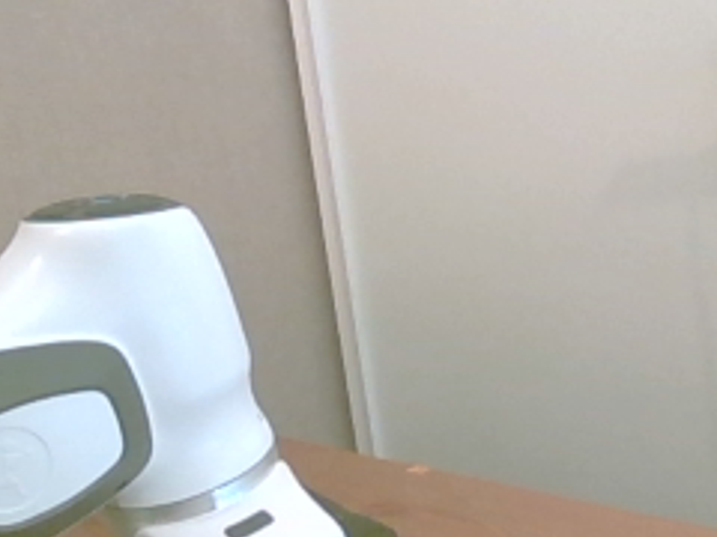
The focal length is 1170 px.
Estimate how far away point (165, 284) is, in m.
0.49
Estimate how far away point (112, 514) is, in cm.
52.9
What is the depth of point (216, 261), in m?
0.52
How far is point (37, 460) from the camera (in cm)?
45.4
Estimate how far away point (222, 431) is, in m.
0.52
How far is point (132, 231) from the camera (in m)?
0.49
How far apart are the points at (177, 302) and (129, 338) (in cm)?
2.5
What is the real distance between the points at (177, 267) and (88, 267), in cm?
3.8
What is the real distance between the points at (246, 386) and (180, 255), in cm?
7.1
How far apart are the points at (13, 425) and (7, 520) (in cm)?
3.7
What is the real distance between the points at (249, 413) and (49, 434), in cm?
10.4
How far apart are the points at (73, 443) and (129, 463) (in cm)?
2.7
